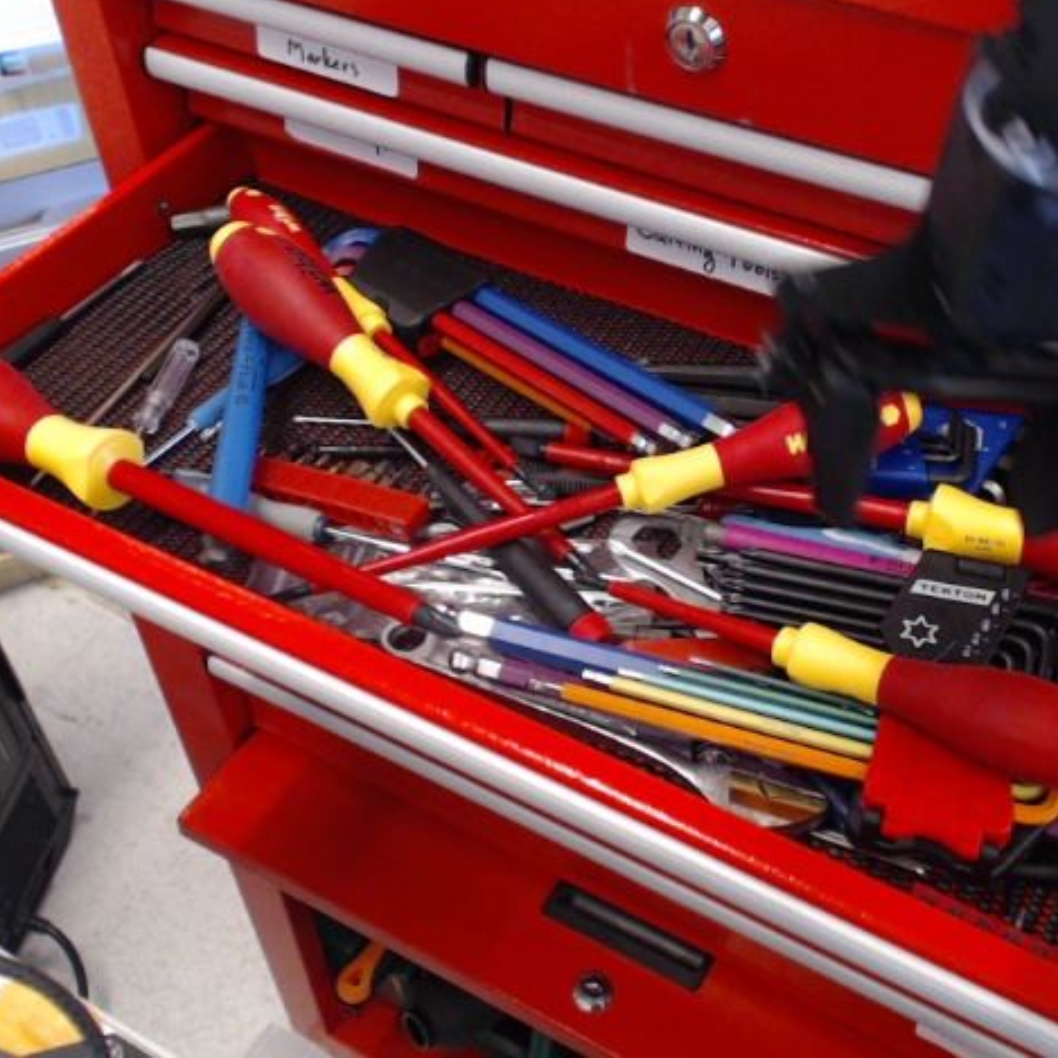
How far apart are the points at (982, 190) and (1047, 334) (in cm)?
3.6
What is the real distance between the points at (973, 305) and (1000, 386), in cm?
3.3
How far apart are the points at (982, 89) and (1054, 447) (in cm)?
10.2
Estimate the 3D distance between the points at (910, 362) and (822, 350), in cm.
2.2
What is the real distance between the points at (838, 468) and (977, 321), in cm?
5.0
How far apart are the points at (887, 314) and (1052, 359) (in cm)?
4.8
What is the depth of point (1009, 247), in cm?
27.2
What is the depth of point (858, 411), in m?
0.30
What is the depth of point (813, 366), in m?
0.31
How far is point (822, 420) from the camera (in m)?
0.31
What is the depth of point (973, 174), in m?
0.28
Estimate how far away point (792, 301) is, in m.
0.29
